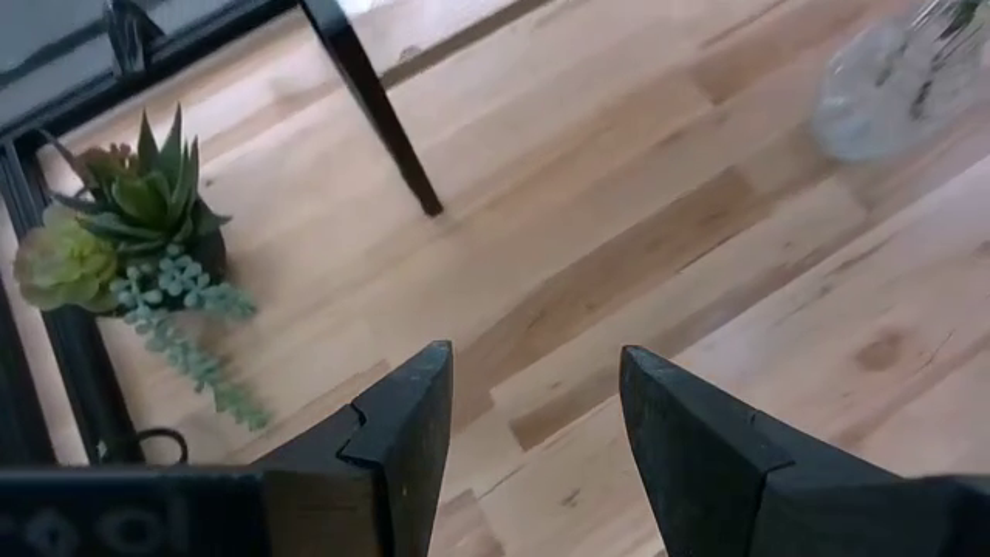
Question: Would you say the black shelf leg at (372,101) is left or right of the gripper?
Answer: left

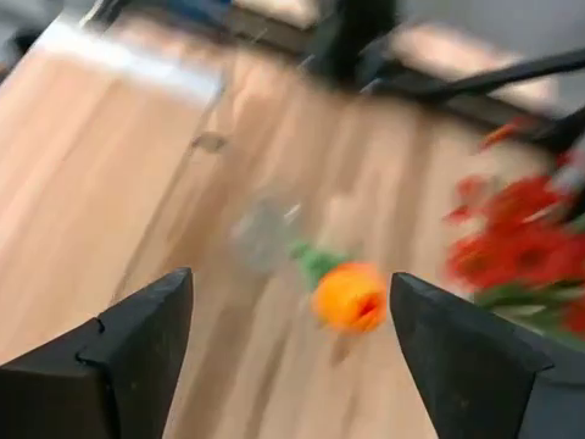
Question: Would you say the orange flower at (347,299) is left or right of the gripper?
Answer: right

